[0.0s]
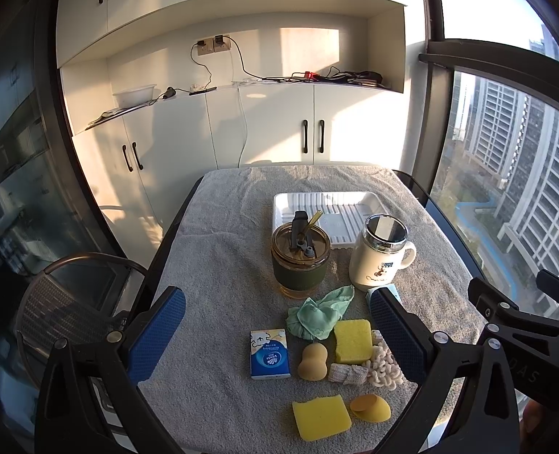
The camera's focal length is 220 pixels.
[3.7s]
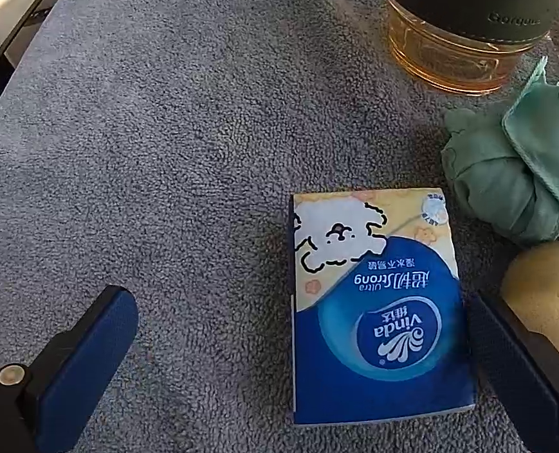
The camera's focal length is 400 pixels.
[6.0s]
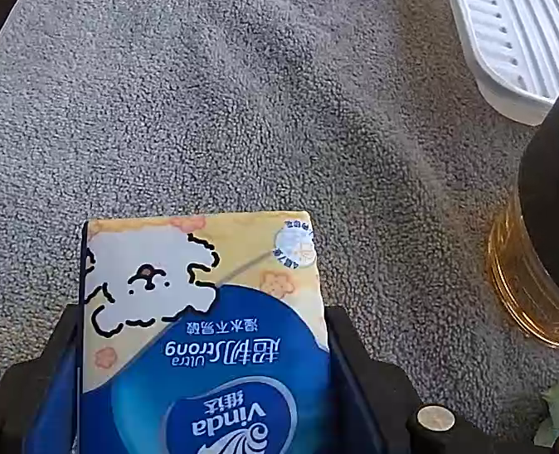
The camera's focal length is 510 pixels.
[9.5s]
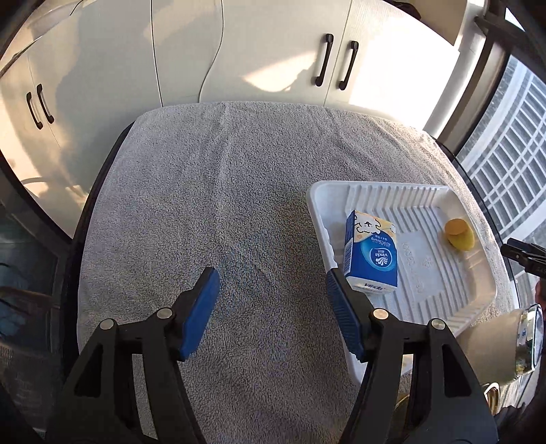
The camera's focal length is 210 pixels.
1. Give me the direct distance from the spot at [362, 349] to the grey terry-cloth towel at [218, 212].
Going straight from the spot at [362, 349] to the grey terry-cloth towel at [218, 212] covers 17.7cm.
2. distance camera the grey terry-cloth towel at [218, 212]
In this image, the depth of the grey terry-cloth towel at [218, 212] is roughly 20.6cm.
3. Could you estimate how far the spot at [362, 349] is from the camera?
In camera coordinates, the spot at [362, 349] has a depth of 6.1cm.
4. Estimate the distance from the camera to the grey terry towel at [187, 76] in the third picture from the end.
The camera depth at the grey terry towel at [187, 76] in the third picture from the end is 18.7cm.
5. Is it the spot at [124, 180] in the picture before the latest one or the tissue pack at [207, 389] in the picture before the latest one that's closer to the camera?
Out of the spot at [124, 180] in the picture before the latest one and the tissue pack at [207, 389] in the picture before the latest one, closest to the camera is the tissue pack at [207, 389] in the picture before the latest one.
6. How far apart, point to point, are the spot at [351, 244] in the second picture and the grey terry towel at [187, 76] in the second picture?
Straight-line distance, the spot at [351, 244] in the second picture to the grey terry towel at [187, 76] in the second picture: 12.6cm.
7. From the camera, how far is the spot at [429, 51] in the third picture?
Seen from the camera, the spot at [429, 51] in the third picture lies at a depth of 25.8cm.
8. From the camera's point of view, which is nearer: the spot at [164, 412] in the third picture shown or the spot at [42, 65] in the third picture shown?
When the spot at [164, 412] in the third picture shown and the spot at [42, 65] in the third picture shown are compared by distance to the camera, the closer is the spot at [164, 412] in the third picture shown.
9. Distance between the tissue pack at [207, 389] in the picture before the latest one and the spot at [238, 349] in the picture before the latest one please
Measured point to point, the tissue pack at [207, 389] in the picture before the latest one and the spot at [238, 349] in the picture before the latest one are 1.0cm apart.
